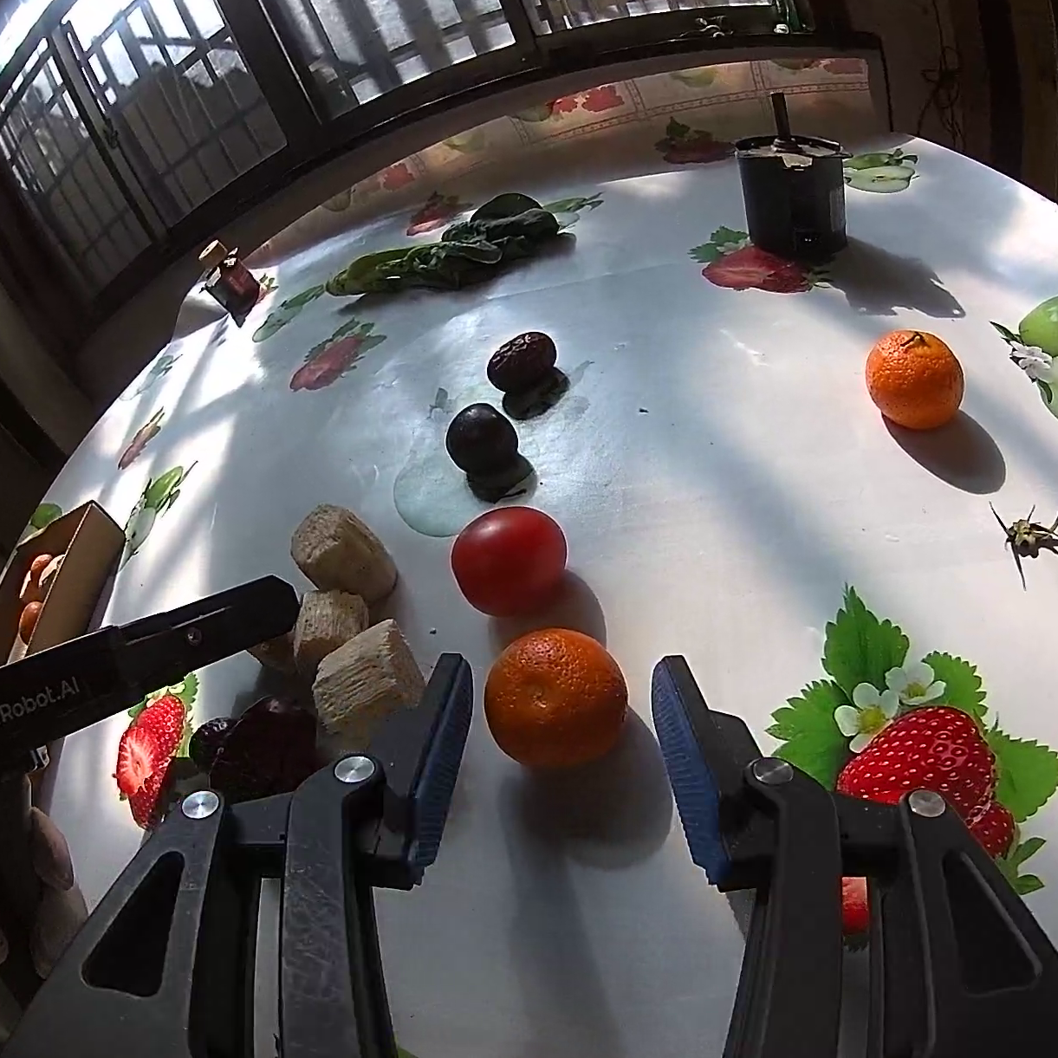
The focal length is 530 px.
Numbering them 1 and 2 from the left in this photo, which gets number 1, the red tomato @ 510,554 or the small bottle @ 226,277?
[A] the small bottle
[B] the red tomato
A
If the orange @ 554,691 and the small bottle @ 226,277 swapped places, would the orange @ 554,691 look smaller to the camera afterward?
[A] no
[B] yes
B
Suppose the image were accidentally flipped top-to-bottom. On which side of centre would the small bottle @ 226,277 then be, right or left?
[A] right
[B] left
B
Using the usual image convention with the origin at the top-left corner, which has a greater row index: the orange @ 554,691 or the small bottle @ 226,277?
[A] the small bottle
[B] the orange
B
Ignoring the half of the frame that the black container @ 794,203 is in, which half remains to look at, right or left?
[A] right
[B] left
B
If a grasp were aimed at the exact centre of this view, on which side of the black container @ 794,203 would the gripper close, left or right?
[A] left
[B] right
A
